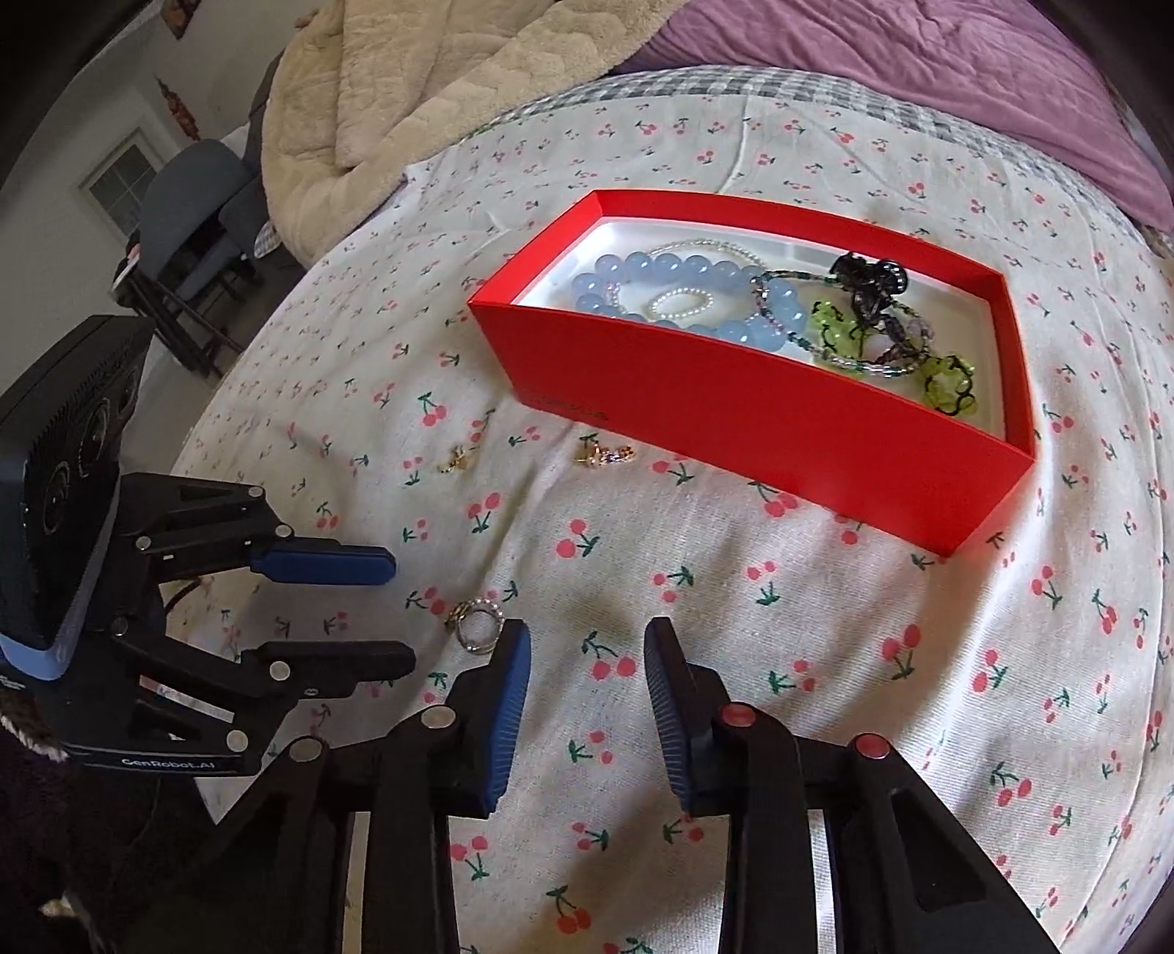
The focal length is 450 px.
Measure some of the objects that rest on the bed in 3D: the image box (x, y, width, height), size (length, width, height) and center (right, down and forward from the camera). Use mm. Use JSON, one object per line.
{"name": "red box", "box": [469, 190, 566, 366], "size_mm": [196, 119, 51], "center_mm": [67, -60, 143]}

